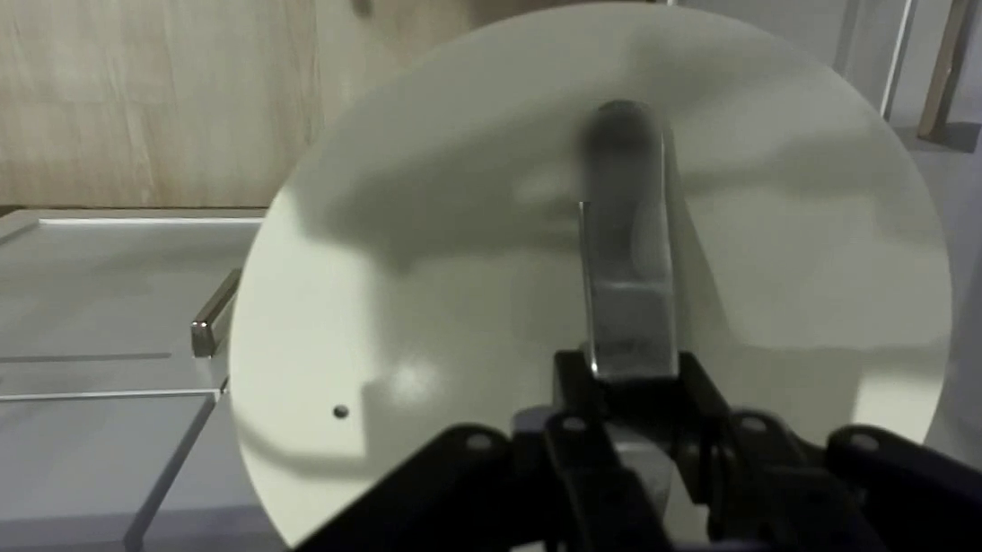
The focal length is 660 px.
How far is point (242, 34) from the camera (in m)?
1.057
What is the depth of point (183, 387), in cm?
51.8
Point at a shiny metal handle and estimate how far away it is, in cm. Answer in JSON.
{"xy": [213, 319], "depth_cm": 57.8}
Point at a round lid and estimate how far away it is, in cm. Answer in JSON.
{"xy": [412, 306], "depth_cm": 17.0}
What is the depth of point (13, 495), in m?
0.395
